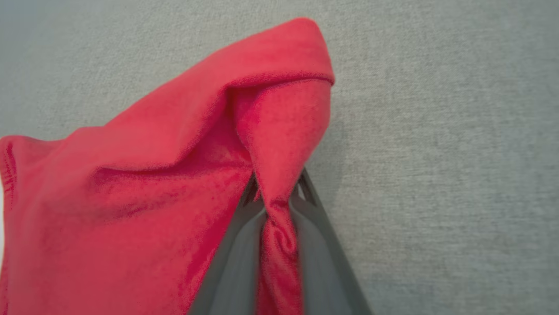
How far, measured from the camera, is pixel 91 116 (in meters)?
0.188

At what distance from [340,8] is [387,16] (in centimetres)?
3.3

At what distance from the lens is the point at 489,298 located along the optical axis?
0.105 m

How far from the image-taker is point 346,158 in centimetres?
13.5

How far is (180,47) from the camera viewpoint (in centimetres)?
19.6

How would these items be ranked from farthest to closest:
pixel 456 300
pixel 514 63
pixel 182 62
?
pixel 182 62, pixel 514 63, pixel 456 300

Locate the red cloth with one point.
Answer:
(171, 206)

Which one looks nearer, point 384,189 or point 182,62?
point 384,189

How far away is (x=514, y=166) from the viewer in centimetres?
12.0

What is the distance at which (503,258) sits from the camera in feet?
0.357

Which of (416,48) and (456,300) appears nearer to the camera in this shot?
(456,300)

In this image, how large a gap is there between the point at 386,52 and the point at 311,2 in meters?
0.073

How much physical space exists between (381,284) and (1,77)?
40.3 cm

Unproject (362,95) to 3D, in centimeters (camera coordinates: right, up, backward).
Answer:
(4.7, 3.6, -14.7)

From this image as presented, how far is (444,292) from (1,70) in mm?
442

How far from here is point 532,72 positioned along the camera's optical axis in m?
0.134

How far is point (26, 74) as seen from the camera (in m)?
0.239

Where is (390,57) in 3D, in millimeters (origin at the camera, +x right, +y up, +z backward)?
(67, 60, -153)
